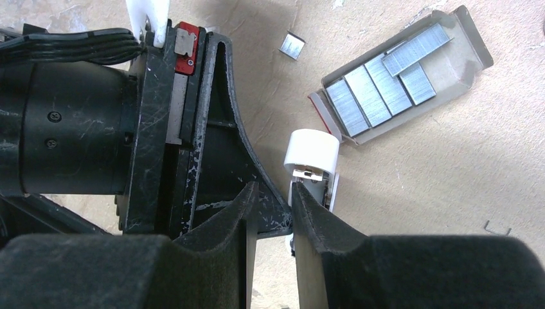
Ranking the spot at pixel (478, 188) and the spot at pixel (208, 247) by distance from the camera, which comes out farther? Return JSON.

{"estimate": "spot at pixel (478, 188)"}

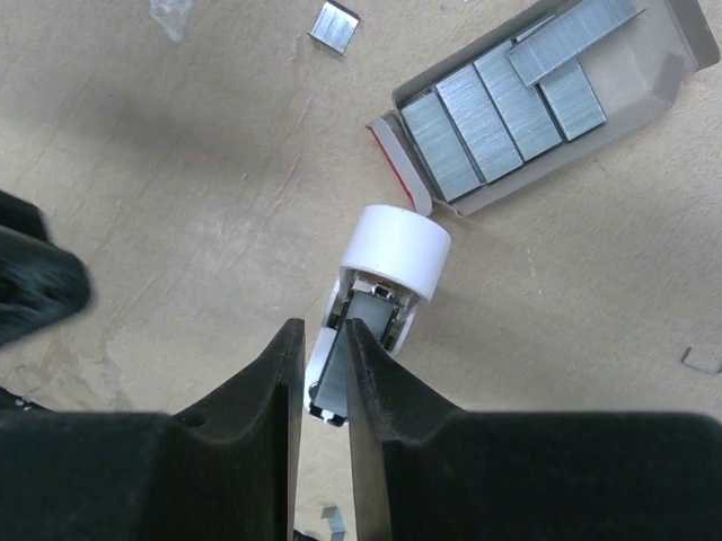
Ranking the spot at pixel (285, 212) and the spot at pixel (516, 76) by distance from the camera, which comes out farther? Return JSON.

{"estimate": "spot at pixel (285, 212)"}

